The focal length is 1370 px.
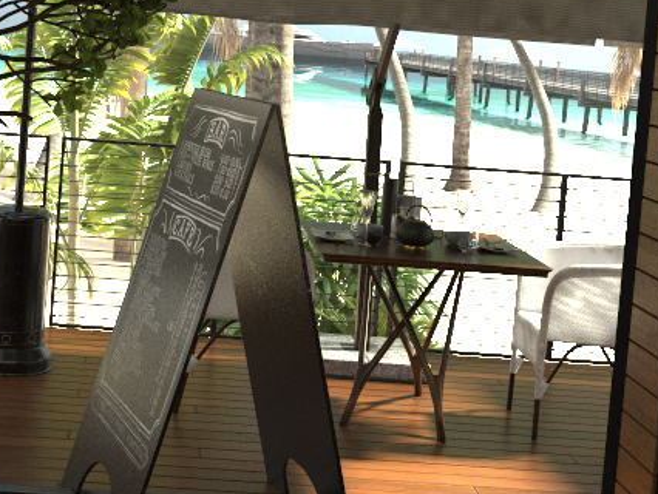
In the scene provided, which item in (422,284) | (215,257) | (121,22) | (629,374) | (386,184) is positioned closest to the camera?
(121,22)

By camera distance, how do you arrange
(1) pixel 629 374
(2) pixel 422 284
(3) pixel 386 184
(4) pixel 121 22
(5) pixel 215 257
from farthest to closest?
1. (2) pixel 422 284
2. (3) pixel 386 184
3. (1) pixel 629 374
4. (5) pixel 215 257
5. (4) pixel 121 22

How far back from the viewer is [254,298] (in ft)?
15.3

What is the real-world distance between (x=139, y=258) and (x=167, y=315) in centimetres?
47

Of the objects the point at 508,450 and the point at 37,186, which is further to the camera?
the point at 37,186

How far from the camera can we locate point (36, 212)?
6043mm

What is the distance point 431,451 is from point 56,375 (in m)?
1.72

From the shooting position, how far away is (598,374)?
284 inches

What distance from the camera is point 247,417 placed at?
5791 mm

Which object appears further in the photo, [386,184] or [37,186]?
[37,186]

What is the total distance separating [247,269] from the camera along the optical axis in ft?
15.2

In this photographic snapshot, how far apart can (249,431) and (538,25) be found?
6.60 ft

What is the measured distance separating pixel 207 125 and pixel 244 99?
0.94ft

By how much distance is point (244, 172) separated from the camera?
4.02 meters

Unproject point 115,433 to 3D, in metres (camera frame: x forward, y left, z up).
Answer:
(4.39, 0.68, -0.59)

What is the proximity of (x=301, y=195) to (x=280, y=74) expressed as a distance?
5.60 ft

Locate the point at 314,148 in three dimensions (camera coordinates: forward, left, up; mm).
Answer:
(49402, 530, 3531)

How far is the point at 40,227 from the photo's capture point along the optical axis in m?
6.04

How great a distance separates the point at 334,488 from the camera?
4340 millimetres

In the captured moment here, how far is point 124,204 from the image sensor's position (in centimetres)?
1168

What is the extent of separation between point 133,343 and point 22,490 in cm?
62

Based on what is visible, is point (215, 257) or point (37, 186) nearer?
point (215, 257)

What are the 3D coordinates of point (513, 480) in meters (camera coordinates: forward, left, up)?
(5.33, -0.68, -0.86)
